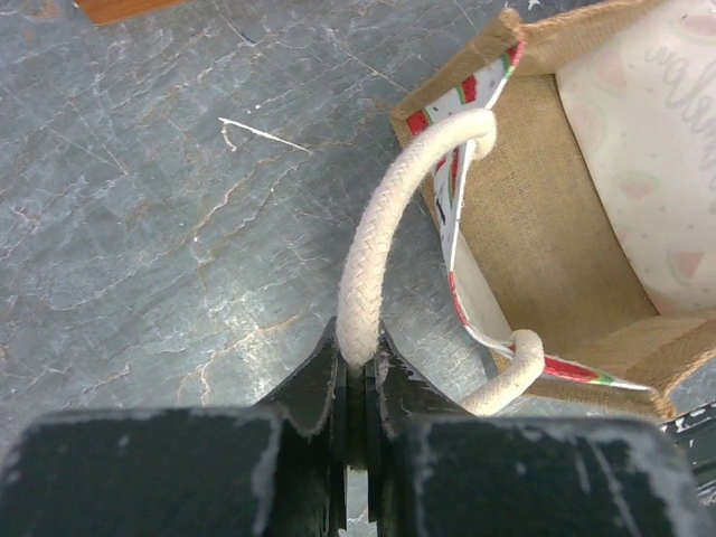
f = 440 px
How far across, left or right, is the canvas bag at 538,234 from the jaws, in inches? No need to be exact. right: 5 in
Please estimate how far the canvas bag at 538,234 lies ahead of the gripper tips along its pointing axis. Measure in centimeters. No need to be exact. 15 cm
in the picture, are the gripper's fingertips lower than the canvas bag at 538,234 yes
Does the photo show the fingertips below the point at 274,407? no
